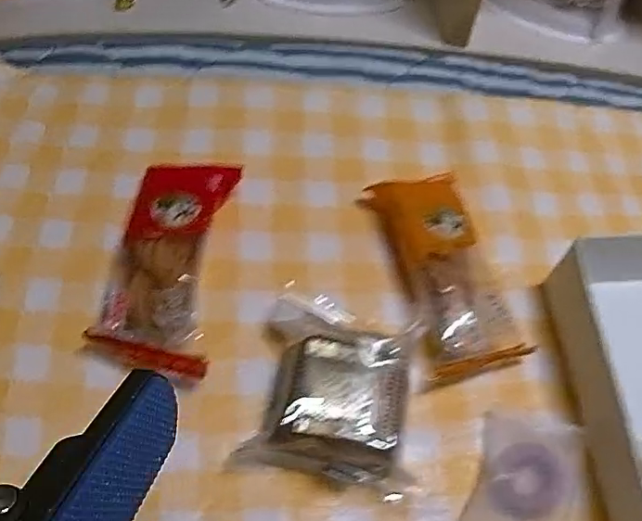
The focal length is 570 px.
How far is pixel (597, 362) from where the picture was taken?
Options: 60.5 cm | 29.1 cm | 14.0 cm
29.1 cm
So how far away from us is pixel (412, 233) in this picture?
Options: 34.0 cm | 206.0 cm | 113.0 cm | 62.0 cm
34.0 cm
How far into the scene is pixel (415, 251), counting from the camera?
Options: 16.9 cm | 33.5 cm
33.5 cm
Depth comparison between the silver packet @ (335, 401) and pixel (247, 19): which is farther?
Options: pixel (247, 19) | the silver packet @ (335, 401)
pixel (247, 19)
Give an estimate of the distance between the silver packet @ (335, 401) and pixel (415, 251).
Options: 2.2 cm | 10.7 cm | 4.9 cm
10.7 cm
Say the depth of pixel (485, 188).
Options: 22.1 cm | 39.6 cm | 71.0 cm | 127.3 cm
39.6 cm
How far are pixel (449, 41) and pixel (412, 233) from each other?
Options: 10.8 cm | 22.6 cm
22.6 cm
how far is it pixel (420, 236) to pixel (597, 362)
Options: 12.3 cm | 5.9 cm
12.3 cm
